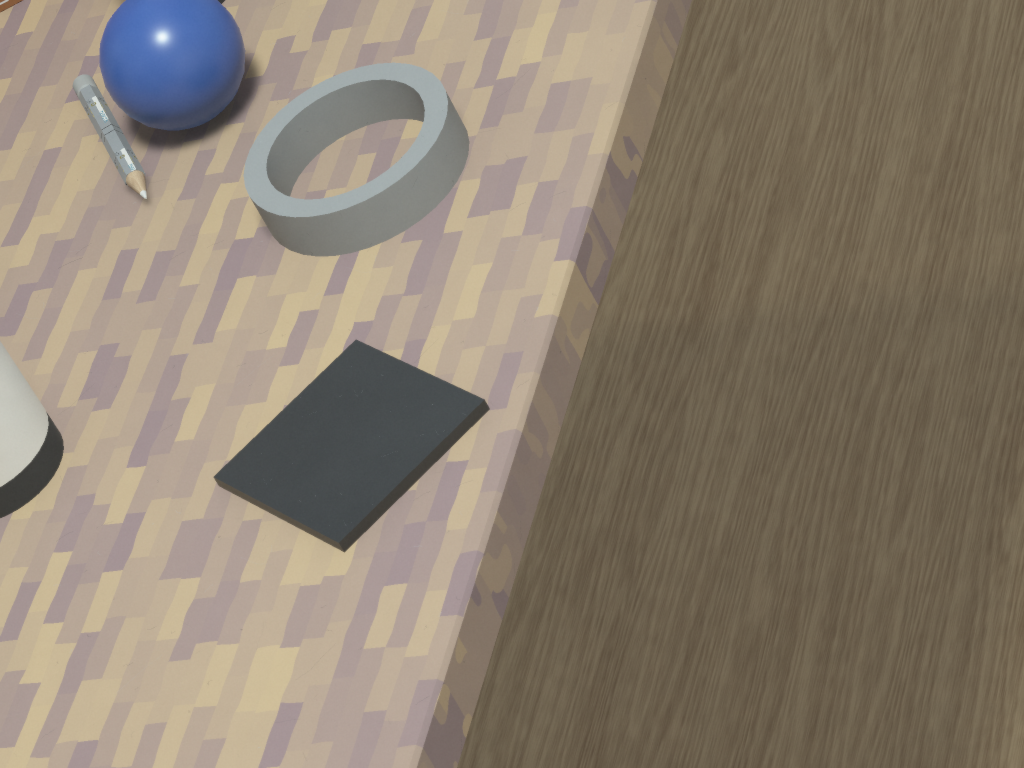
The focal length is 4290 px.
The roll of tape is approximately 0.3 feet in width.
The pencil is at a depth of 6.5 feet.
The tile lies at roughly 5.8 feet from the camera.
